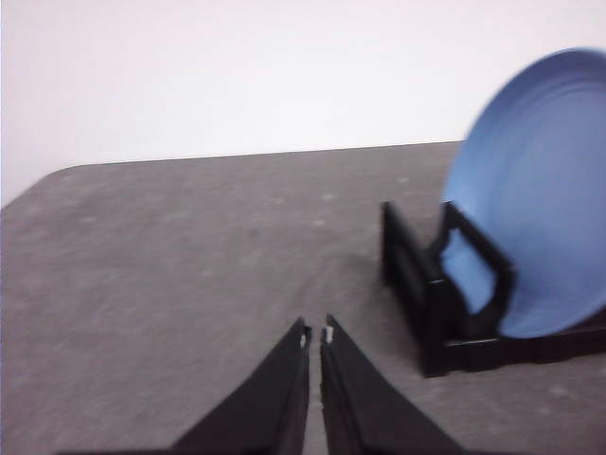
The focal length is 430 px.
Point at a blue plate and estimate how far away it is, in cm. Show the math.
Location: (526, 177)
Opposite edges: (524, 69), (524, 336)
Apparent size = 336 - 69 = 267 px
Physical size ≈ 20.1 cm
Depth = focal length × physical size / apparent size = 430 × 20.1 / 267 = 32.4 cm
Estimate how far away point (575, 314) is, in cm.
24.8
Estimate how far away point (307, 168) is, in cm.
66.5
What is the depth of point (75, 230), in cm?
51.8
